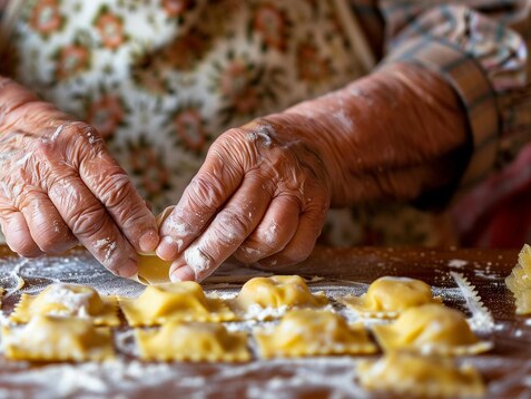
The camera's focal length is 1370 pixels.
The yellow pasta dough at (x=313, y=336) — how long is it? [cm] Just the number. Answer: 5.2
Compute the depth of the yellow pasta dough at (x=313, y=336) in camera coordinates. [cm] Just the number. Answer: 62.9
